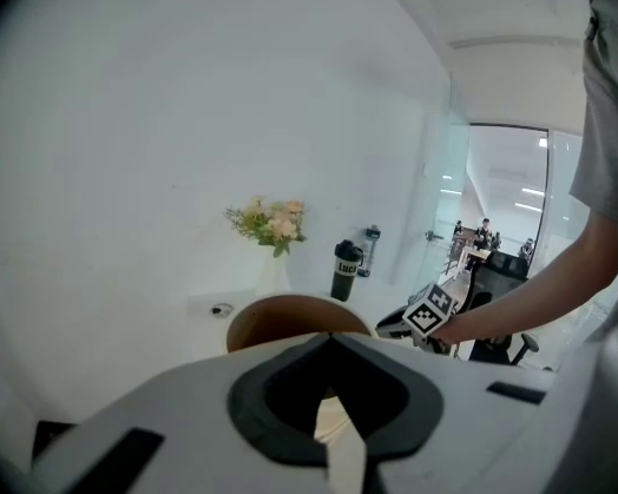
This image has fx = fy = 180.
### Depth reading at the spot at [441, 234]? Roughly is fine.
That's 127 cm.

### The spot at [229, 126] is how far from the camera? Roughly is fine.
The camera is 42 cm from the spot at [229, 126].

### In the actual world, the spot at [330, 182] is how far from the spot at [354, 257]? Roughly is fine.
Estimated: 30 cm.

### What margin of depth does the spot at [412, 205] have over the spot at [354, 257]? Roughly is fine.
by 46 cm

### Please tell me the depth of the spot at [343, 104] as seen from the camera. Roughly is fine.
It's 56 cm away.

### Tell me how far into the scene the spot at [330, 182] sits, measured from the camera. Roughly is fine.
It's 64 cm away.

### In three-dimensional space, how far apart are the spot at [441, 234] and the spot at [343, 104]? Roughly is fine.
Roughly 129 cm in a straight line.

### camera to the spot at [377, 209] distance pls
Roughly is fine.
That's 84 cm.

